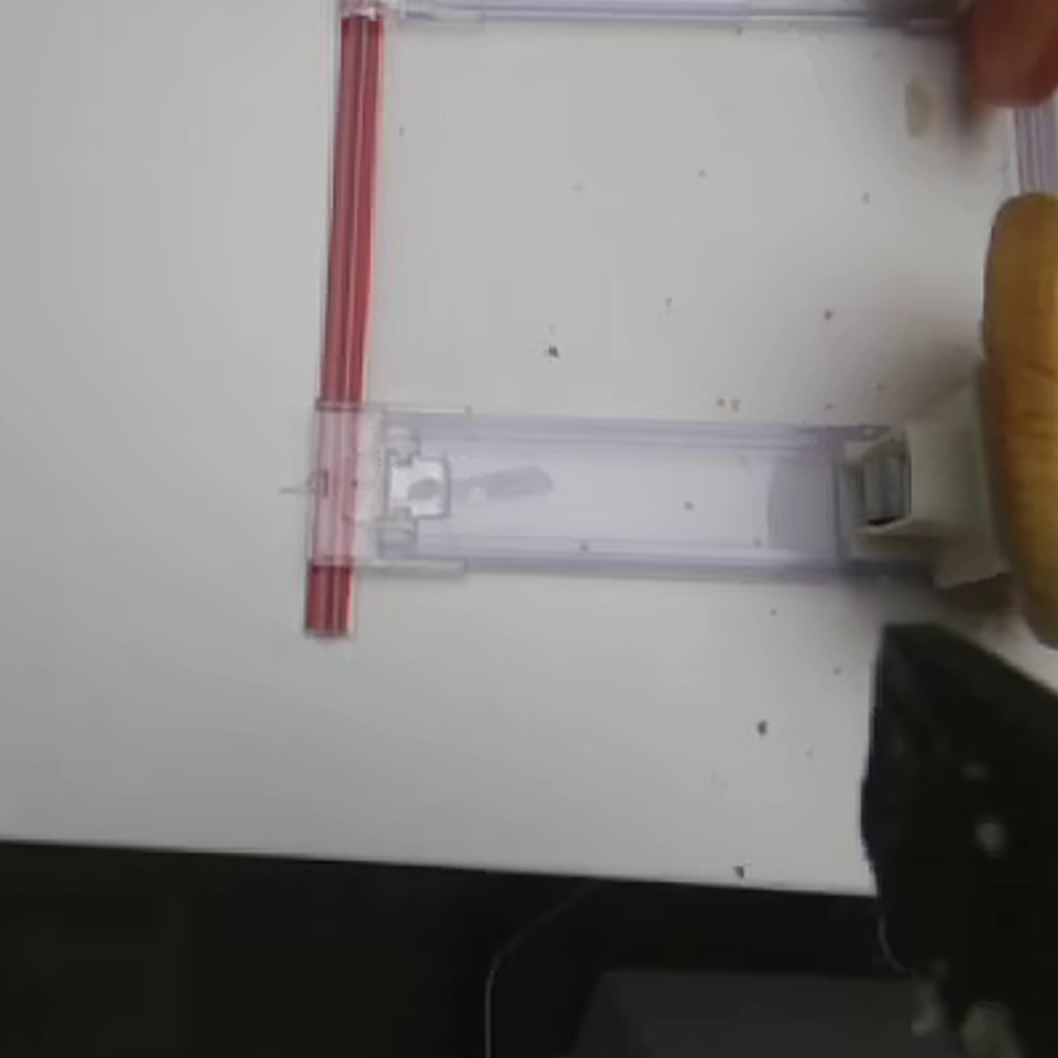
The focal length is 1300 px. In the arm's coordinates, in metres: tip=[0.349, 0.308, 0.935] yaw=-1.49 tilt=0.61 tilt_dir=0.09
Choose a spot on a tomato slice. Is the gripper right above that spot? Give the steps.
Tomato slice: pixel (1030, 17)
Where the gripper would land: (407, 734)
Error right in the image ~ 0.134 m
Error up in the image ~ 0.148 m
Image right, in the arm's axes = (cos(yaw), sin(yaw)) = (cos(-1.49), sin(-1.49)) = (0.081, -0.997)
Image up, in the arm's axes = (-sin(yaw), cos(yaw)) = (0.997, 0.081)
Move = error right * image right + error up * image up = 0.134 * (0.081, -0.997) + 0.148 * (0.997, 0.081) = (0.158, -0.122) m
Target = tip + move = (0.349, 0.308) + (0.158, -0.122) = (0.507, 0.186) m
Distance to move = sqrt(0.158**2 + (-0.122)**2) = 0.200 m
Lined up (within 0.02 m)? 0.200 >= 0.02, so no
